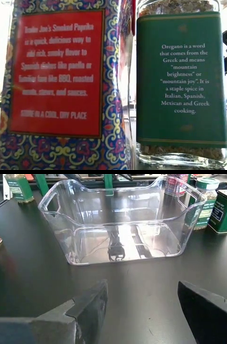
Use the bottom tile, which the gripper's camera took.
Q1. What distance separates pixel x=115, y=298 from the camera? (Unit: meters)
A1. 0.23 meters from the camera.

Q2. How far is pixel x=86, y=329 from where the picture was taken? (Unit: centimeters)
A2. Depth: 7 centimeters.

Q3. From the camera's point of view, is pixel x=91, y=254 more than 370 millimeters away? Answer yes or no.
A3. No.

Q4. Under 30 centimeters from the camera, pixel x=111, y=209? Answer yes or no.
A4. No.

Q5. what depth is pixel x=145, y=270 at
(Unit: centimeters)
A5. It's about 28 centimeters away.

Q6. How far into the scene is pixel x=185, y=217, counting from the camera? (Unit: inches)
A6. 9 inches, roughly.

